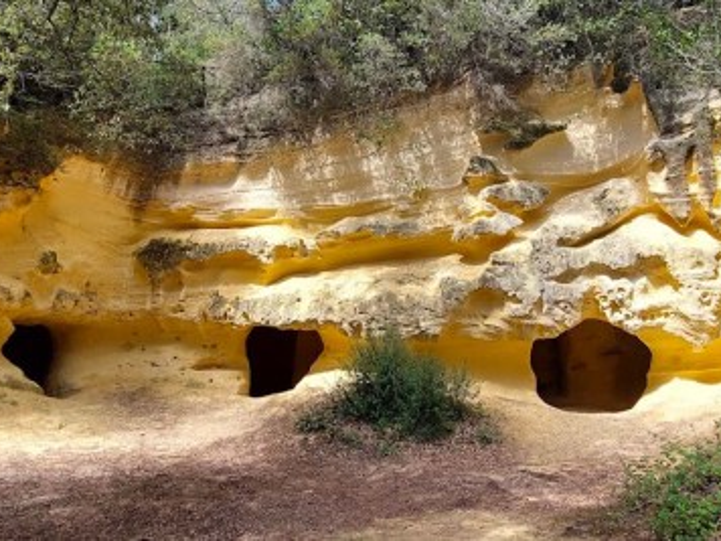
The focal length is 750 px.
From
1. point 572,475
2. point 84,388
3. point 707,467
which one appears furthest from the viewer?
point 84,388

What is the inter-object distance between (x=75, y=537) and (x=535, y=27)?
8723 mm

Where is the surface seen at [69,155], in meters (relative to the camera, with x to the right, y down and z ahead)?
(-4.05, -1.61, 10.38)

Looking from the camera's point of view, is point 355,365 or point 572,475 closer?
point 572,475

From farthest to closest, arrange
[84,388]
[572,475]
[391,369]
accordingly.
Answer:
[84,388]
[391,369]
[572,475]

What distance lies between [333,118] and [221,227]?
93.1 inches

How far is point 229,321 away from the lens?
1083cm

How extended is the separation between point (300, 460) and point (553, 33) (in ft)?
21.0

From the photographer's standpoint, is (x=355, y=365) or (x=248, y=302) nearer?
(x=355, y=365)

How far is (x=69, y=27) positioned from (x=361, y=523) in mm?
7592

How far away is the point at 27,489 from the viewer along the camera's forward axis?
625 cm

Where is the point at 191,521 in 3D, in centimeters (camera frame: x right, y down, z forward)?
(-127, 188, 560)

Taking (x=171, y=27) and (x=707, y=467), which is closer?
(x=707, y=467)

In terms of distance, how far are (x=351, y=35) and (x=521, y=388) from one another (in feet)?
18.2

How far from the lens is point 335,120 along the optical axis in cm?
1097

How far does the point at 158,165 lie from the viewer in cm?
1139

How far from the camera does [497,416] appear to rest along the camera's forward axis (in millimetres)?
8751

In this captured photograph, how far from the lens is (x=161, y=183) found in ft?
37.4

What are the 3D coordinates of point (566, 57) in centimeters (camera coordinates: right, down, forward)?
(279, -289, 1016)

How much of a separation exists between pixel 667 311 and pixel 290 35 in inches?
250

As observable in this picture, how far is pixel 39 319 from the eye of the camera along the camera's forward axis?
10530mm

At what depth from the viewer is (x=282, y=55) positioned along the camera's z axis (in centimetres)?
1110

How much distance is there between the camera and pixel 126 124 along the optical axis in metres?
10.7
